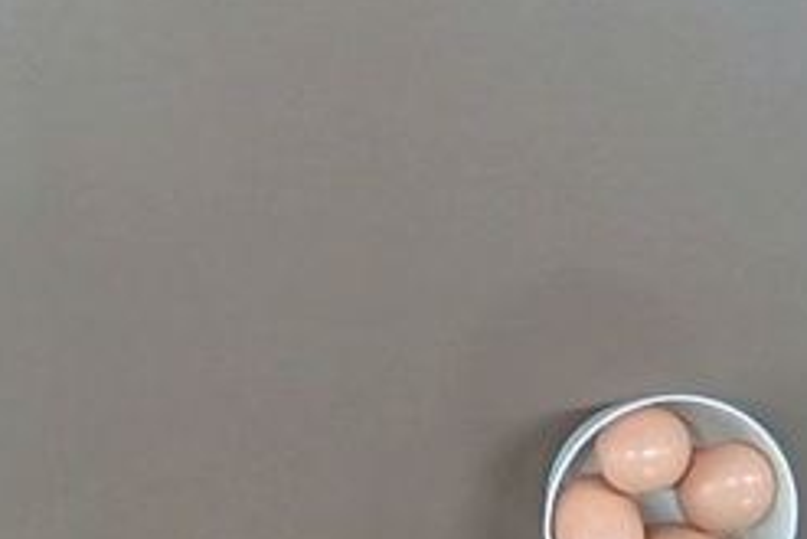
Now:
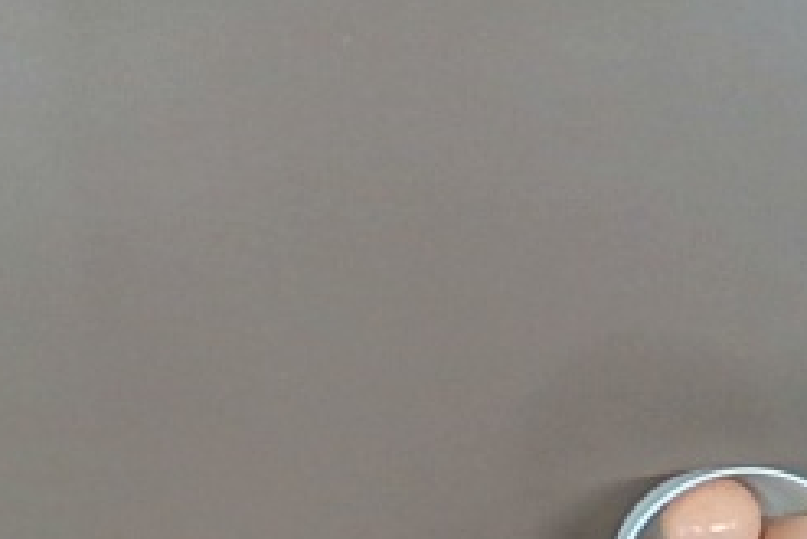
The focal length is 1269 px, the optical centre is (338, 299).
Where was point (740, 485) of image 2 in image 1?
[670, 412]
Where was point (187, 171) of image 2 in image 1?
[141, 104]
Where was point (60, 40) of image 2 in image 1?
out of view
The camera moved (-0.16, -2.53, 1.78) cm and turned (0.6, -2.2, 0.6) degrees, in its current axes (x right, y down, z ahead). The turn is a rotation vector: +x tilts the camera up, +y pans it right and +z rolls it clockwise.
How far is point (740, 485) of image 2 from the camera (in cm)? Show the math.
Match in image 1: (670, 412)
Lens distortion: small
Corrected for the turn = (670, 412) rotated by (-0.6, 2.2, -0.6) degrees = (724, 423)
Shift in y = 423 - 485 = -62 px
Pixels from centre = 423 - 299 = 124 px
Depth = (focal length × move down - pixels from centre × move ahead) / shift = (1269 × (-2.53) - 124 × 1.78) / (-62) = (-3210.57 - 220.72) / (-62) = -3431.29 / (-62) = 55.3 cm
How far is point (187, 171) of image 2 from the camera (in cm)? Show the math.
Match in image 1: (141, 104)
Lens distortion: small
Corrected for the turn = (141, 104) rotated by (-0.6, 2.2, -0.6) degrees = (189, 120)
Shift in y = 120 - 171 = -51 px
Pixels from centre = 120 - 299 = -179 px
Depth = (focal length × move down - pixels from centre × move ahead) / shift = (1269 × (-2.53) - (-179) × 1.78) / (-51) = (-3210.57 - (-318.62)) / (-51) = -2891.95 / (-51) = 56.7 cm
